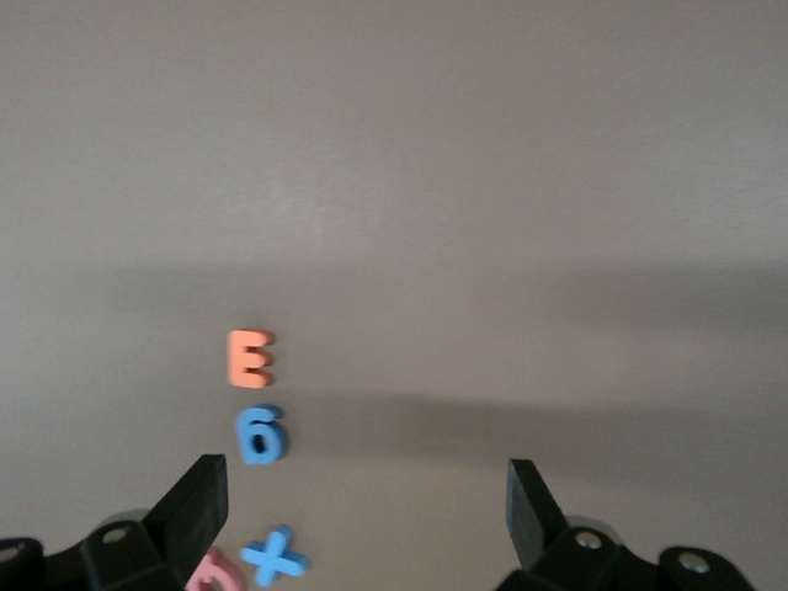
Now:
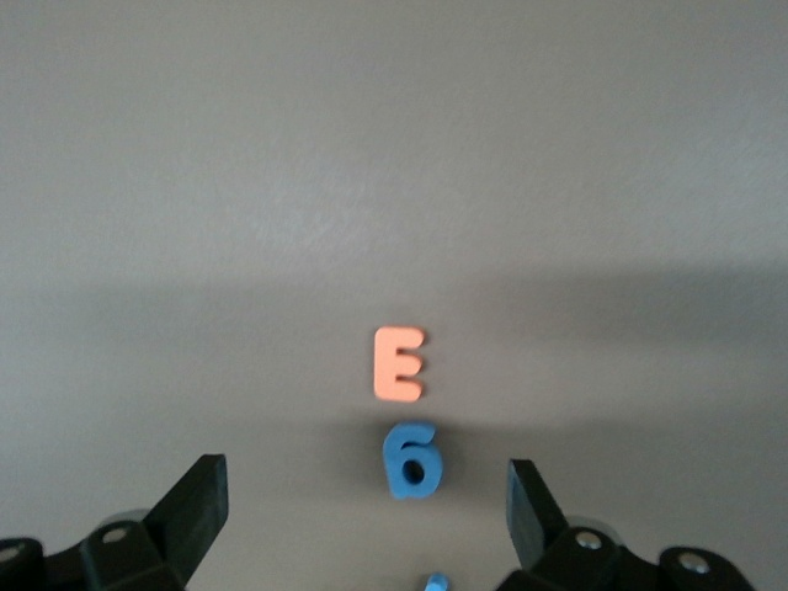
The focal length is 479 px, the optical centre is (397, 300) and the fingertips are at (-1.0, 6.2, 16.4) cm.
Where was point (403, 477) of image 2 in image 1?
[251, 448]
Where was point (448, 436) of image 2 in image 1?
[288, 415]
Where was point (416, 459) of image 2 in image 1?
[262, 434]
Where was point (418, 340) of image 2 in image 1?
[262, 341]
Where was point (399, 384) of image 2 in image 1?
[248, 375]
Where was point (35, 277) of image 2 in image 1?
out of view
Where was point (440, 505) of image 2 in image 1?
[282, 469]
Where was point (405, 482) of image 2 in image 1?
[253, 451]
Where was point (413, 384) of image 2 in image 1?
[260, 375]
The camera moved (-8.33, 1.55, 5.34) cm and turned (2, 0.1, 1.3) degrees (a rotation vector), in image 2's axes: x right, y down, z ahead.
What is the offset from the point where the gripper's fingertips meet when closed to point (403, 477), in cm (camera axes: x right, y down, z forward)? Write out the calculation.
Same point in image 1: (251, 448)
Lens distortion: small
With the camera's turn undone = (251, 448) rotated by (-2, -0.1, -1.3) degrees = (252, 470)
Shift in x = 252 - 403 = -151 px
Pixels from centre = 252 - 397 = -145 px
Depth = (focal length * move right - pixels from centre * move ahead) / shift = (479 * (-8.33) - (-145) * 5.34) / (-151) = (-3990.07 - (-774.3)) / (-151) = -3215.77 / (-151) = 21.3 cm
Right of the camera = (x - centre x) * depth / focal length = (403 - 397) * 21.3 / 479 = 0.3 cm
Down from the camera = (y - centre y) * depth / focal length = (477 - 300) * 21.3 / 479 = 7.9 cm
From the fingertips = (right, down, depth) - fingertips = (0.3, 7.9, 21.3) - (-1.0, 6.2, 16.4) = (1.3, 1.7, 4.9) cm
Would the fingertips close on that exact spot? no
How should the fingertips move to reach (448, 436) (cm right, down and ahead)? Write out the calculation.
Same point in image 1: (288, 415)
Lens distortion: small
With the camera's turn undone = (288, 415) rotated by (-2, -0.1, -1.3) degrees = (289, 435)
Shift in x = 289 - 448 = -159 px
Pixels from centre = 289 - 397 = -108 px
Depth = (focal length * move right - pixels from centre * move ahead) / shift = (479 * (-8.33) - (-108) * 5.34) / (-159) = (-3990.07 - (-576.72)) / (-159) = -3413.35 / (-159) = 21.5 cm
Right of the camera = (x - centre x) * depth / focal length = (448 - 397) * 21.5 / 479 = 2.3 cm
Down from the camera = (y - centre y) * depth / focal length = (436 - 300) * 21.5 / 479 = 6.1 cm
From the fingertips = (right, down, depth) - fingertips = (2.3, 6.1, 21.5) - (-1.0, 6.2, 16.4) = (3.3, -0.1, 5.1) cm
Would the fingertips close on that exact spot? no
